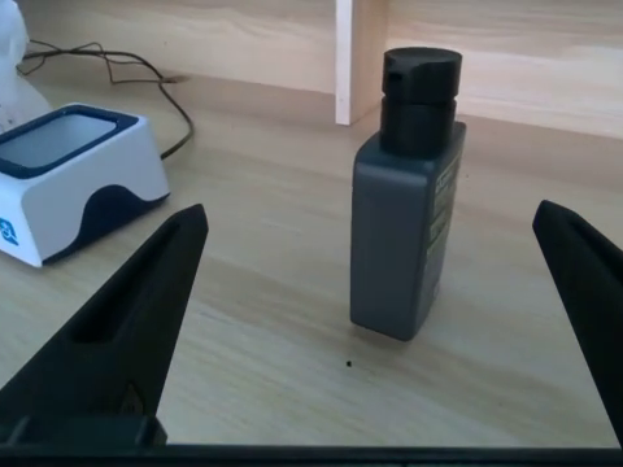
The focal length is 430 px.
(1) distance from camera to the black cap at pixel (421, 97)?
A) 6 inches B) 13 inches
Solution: A
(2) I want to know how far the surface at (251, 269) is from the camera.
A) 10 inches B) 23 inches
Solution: A
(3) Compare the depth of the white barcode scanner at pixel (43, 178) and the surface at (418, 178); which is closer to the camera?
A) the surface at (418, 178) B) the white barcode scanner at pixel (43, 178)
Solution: A
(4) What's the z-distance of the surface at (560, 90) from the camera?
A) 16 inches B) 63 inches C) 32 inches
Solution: A
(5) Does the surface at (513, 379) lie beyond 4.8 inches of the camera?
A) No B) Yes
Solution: B
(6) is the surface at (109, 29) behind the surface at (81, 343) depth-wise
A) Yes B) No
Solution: A
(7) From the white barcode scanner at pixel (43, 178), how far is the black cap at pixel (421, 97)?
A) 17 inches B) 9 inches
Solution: B
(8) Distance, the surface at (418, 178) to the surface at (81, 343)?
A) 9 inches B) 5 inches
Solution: B
